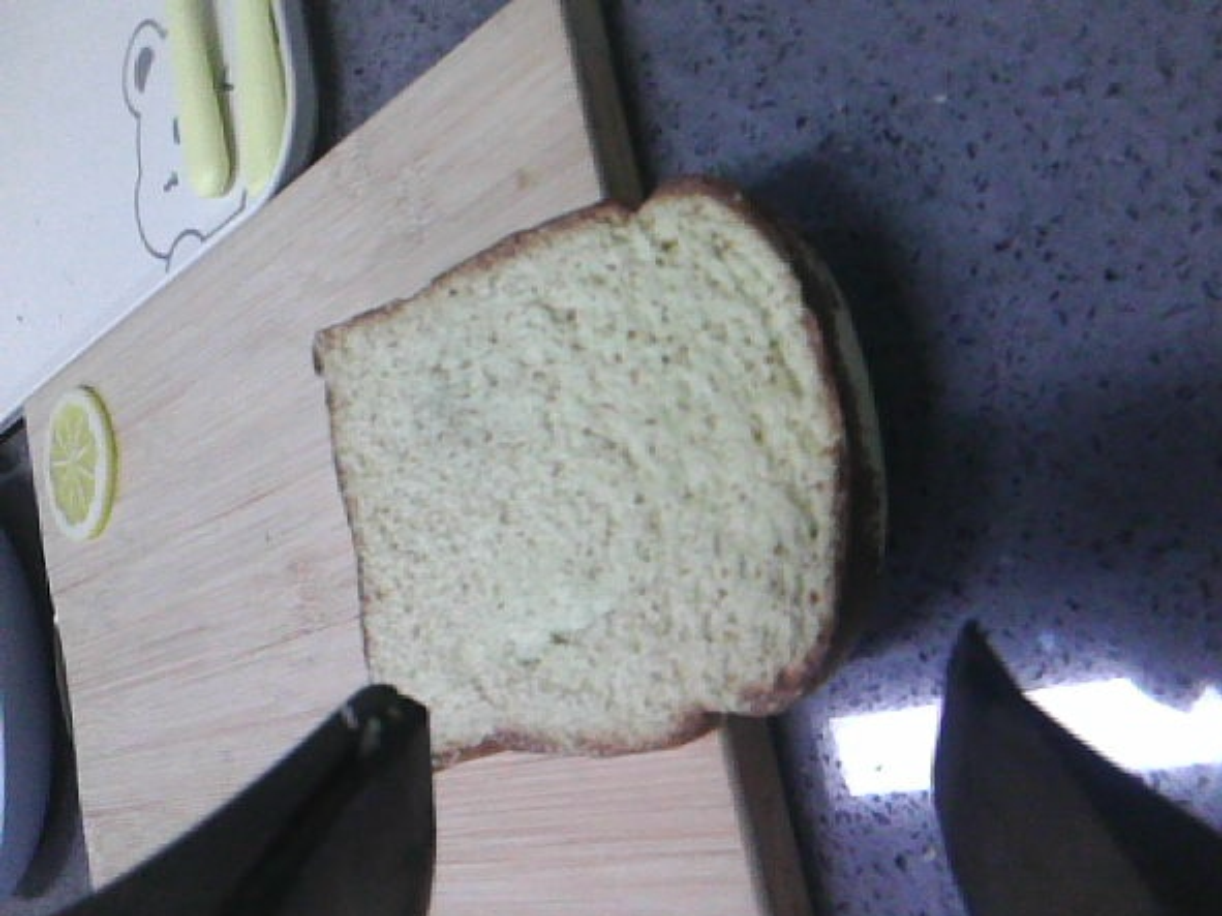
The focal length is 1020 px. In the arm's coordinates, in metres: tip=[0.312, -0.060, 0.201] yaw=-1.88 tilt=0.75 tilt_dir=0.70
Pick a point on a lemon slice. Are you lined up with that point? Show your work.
Lemon slice: at (81, 466)
Spot straight below the gripper: (995, 643)
Offset right in the image ≈ -0.344 m
Offset up in the image ≈ 0.044 m
Image right, in the arm's axes = (cos(yaw), sin(yaw)) = (cos(-1.88), sin(-1.88)) = (-0.304, -0.953)
Image up, in the arm's axes = (-sin(yaw), cos(yaw)) = (0.953, -0.304)
Move = offset right × image right + offset up × image up = -0.344 × (-0.304, -0.953) + 0.044 × (0.953, -0.304) = (0.147, 0.314) m
New position = tip + move = (0.312, -0.060) + (0.147, 0.314) = (0.459, 0.254) m
Distance to move = √(0.147² + 0.314²) = 0.347 m
Lined up (within 0.02 m)? 0.347 ≥ 0.02, so no
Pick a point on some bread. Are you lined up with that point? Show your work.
Bread: at (590, 476)
Spot straight below the gripper: (995, 643)
Offset right in the image ≈ -0.069 m
Offset up in the image ≈ 0.033 m
Image right, in the arm's axes = (cos(yaw), sin(yaw)) = (cos(-1.88), sin(-1.88)) = (-0.304, -0.953)
Image up, in the arm's axes = (-sin(yaw), cos(yaw)) = (0.953, -0.304)
Move = offset right × image right + offset up × image up = -0.069 × (-0.304, -0.953) + 0.033 × (0.953, -0.304) = (0.052, 0.056) m
New position = tip + move = (0.312, -0.060) + (0.052, 0.056) = (0.364, -0.004) m
Distance to move = √(0.052² + 0.056²) = 0.076 m
Lined up (within 0.02 m)? 0.076 ≥ 0.02, so no
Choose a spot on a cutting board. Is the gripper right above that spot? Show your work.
Cutting board: at (230, 623)
Spot straight below the gripper: (995, 643)
Offset right in the image ≈ -0.247 m
Offset up in the image ≈ -0.010 m
Image right, in the arm's axes = (cos(yaw), sin(yaw)) = (cos(-1.88), sin(-1.88)) = (-0.304, -0.953)
Image up, in the arm's axes = (-sin(yaw), cos(yaw)) = (0.953, -0.304)
Move = offset right × image right + offset up × image up = -0.247 × (-0.304, -0.953) + (-0.010) × (0.953, -0.304) = (0.066, 0.238) m
New position = tip + move = (0.312, -0.060) + (0.066, 0.238) = (0.378, 0.178) m
Distance to move = √(0.066² + 0.238²) = 0.247 m
Lined up (within 0.02 m)? 0.247 ≥ 0.02, so no
